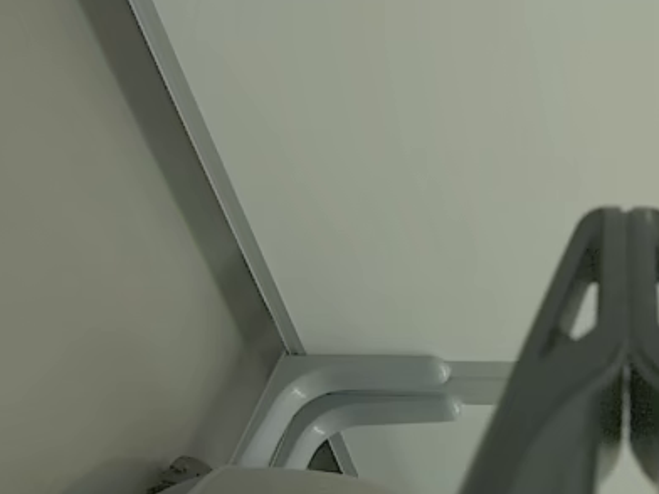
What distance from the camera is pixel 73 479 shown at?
788 mm

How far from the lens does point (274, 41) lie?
73.5 cm

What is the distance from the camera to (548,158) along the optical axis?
70.6 cm

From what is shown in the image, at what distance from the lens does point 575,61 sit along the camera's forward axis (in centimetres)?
64.5

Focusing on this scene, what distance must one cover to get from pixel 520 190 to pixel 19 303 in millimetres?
417

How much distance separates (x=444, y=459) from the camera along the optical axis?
3.155ft

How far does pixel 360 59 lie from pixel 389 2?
0.059 meters

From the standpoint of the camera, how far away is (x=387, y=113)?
73.8 centimetres

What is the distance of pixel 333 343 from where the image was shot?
930mm

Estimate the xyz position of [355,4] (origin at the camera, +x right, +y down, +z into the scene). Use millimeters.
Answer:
(23, -198, 690)

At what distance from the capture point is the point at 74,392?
79.8cm

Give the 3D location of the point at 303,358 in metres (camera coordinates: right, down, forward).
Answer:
(-0.024, 0.123, 0.961)

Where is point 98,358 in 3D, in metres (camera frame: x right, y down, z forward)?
(-0.195, 0.099, 0.824)

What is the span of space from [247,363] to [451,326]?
0.282 meters

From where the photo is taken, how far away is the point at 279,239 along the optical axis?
86.5 centimetres

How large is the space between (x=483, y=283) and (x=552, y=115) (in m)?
0.203
